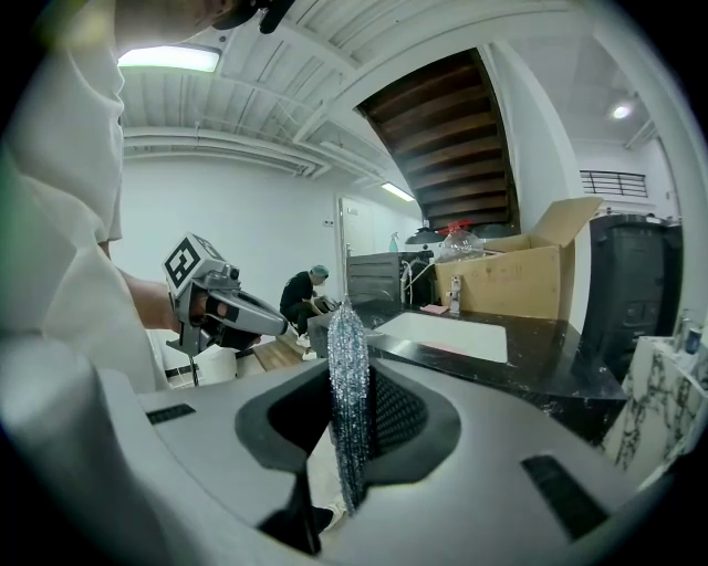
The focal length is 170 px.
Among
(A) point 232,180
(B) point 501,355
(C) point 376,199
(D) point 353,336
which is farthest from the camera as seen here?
(C) point 376,199

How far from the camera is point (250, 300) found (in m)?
0.22

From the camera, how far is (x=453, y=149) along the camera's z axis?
1451 millimetres

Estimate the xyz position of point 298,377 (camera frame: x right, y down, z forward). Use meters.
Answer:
(-0.028, 0.048, 0.072)

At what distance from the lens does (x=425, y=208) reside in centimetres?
238.8

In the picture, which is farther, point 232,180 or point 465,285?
point 232,180

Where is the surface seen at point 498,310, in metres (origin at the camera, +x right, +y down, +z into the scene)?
(0.625, 0.138, 0.592)

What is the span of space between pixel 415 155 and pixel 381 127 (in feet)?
1.75

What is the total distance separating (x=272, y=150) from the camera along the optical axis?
1.68 meters

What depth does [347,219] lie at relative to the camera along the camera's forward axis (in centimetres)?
304.9

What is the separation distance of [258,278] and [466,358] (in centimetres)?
229.0

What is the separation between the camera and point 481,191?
1.67 metres

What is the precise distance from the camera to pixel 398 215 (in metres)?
4.18

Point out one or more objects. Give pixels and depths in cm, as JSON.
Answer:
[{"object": "thin glittering strip", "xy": [347, 397], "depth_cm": 7.9}]

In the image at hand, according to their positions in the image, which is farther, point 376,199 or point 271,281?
point 376,199

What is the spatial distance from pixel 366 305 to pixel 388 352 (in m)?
0.51

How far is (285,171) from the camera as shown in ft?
7.14

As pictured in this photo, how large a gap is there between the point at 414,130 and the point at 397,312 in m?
1.99
